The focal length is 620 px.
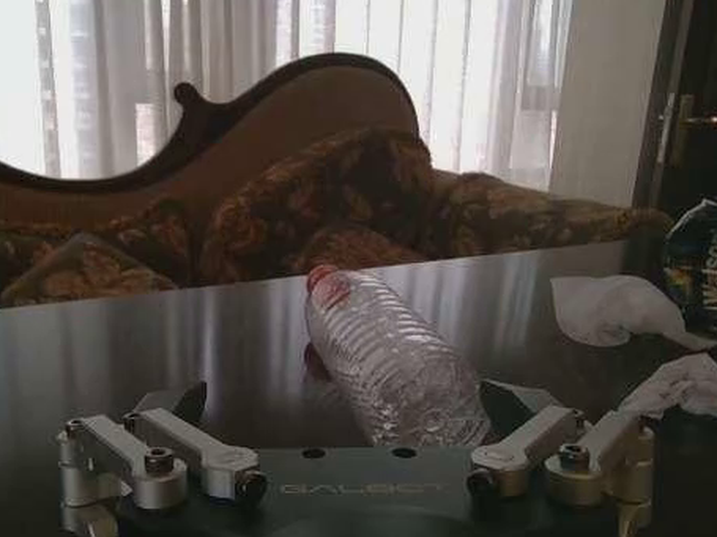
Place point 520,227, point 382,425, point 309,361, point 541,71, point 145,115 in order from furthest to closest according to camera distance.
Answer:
1. point 541,71
2. point 145,115
3. point 520,227
4. point 309,361
5. point 382,425

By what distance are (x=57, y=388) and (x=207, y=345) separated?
0.346 ft

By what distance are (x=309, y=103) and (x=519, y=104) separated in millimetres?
1628

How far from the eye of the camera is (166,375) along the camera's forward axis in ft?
1.251

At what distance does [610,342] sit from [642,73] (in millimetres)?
2046

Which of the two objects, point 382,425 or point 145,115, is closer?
point 382,425

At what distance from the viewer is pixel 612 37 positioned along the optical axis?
7.559ft

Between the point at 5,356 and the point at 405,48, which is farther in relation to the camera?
the point at 405,48

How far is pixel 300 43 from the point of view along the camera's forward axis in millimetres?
2425

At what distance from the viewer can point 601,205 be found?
1.475 metres

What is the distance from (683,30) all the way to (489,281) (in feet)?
6.181

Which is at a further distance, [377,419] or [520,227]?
[520,227]

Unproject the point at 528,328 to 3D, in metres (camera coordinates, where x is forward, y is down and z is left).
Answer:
(0.512, 0.048, -0.136)

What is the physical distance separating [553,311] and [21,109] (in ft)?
6.514

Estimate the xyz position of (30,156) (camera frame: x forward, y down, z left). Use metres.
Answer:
(2.013, -0.380, 1.114)

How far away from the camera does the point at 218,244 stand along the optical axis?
60.63 inches

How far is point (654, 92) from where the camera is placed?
7.165 feet

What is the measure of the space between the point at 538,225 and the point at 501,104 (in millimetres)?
1698

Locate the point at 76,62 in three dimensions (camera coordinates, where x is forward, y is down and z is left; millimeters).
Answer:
(2006, -699, 954)

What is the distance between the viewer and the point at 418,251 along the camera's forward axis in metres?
1.791

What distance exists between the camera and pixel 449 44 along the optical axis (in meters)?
2.771

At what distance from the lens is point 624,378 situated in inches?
17.15

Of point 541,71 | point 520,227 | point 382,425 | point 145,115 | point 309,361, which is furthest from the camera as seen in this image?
point 541,71
